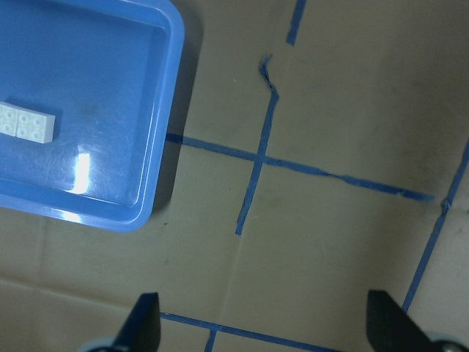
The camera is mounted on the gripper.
How far vertically does the white block at 33,126 sit from the gripper's forward line, in the gripper's own frame?
1. down by 88mm 2. up by 88mm
2
What's the forward offset of the white block at 33,126 from the fingertips along the tool axis?
1. 488mm 2. 241mm 3. 1999mm 4. 987mm
2
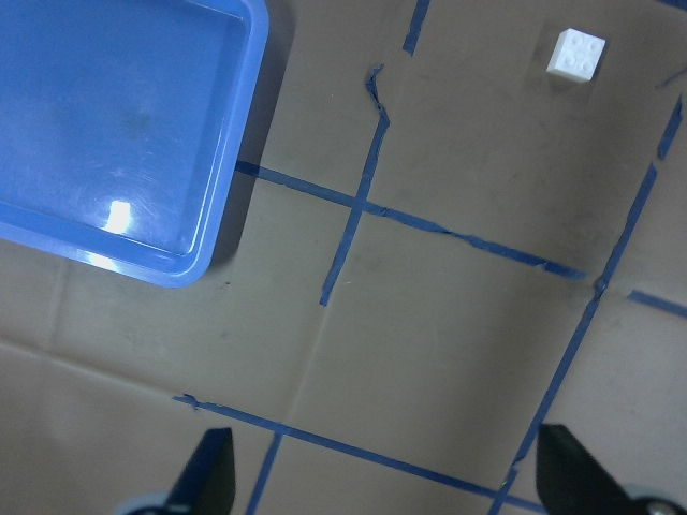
How far vertically does the white block sit from the gripper's forward line, in the gripper's own frame?
1. down by 196mm 2. up by 196mm
2
What's the forward offset of the white block from the fingertips along the tool axis?
1. 263mm 2. 452mm
1
